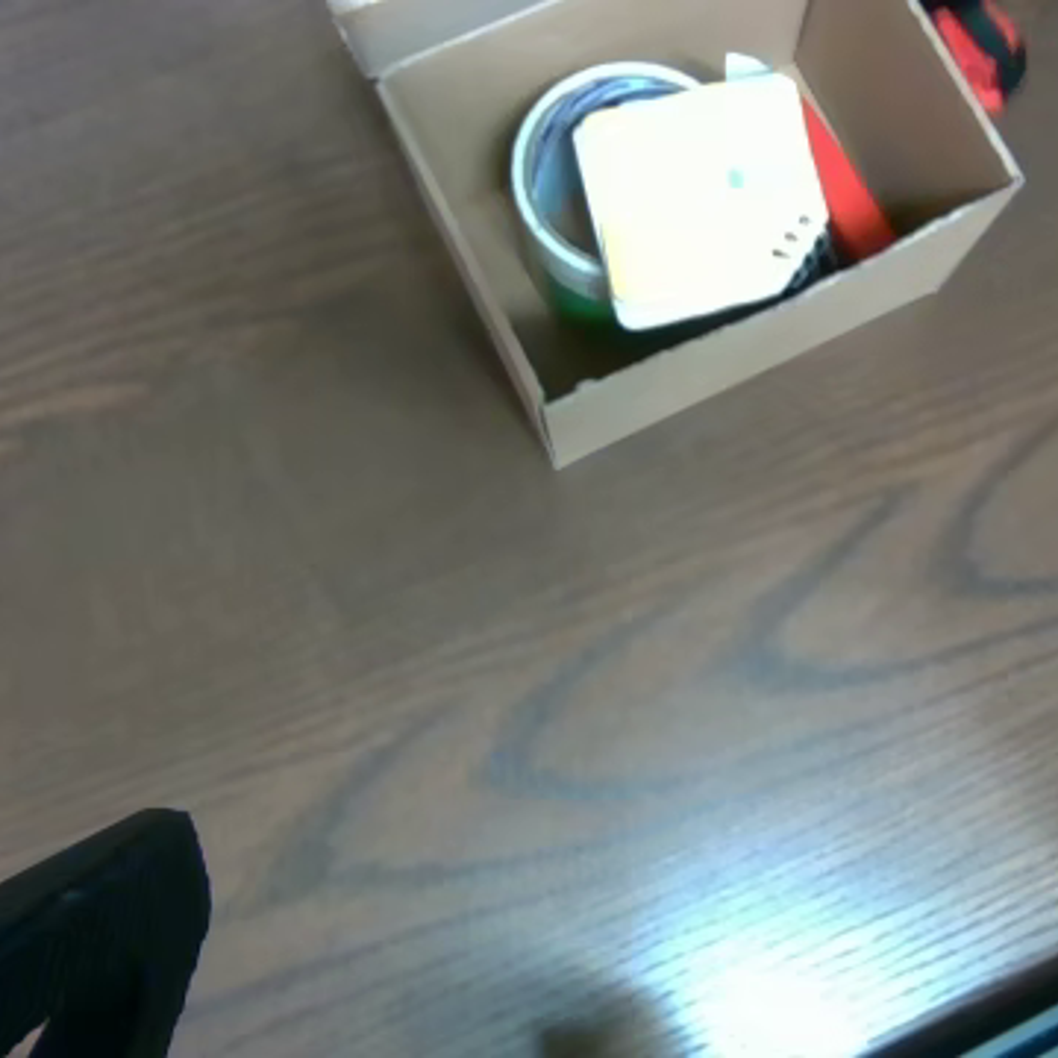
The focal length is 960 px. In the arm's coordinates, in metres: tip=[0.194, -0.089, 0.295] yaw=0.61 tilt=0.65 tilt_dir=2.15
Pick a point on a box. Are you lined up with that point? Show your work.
Box: at (459, 57)
Where the gripper would land if lowered vertically: (613, 751)
Gap right in the image: about -0.061 m
Gap up in the image: about 0.250 m
Image right, in the arm's axes = (cos(yaw), sin(yaw)) = (cos(0.61), sin(0.61)) = (0.820, 0.573)
Image up, in the arm's axes = (-sin(yaw), cos(yaw)) = (-0.573, 0.820)
Move = gap right * image right + gap up * image up = -0.061 * (0.820, 0.573) + 0.250 * (-0.573, 0.820) = (-0.193, 0.170) m
New position = tip + move = (0.194, -0.089) + (-0.193, 0.170) = (0.001, 0.081) m
Distance to move = sqrt((-0.193)^2 + 0.170^2) = 0.257 m
Lined up (within 0.02 m)? 0.257 >= 0.02, so no
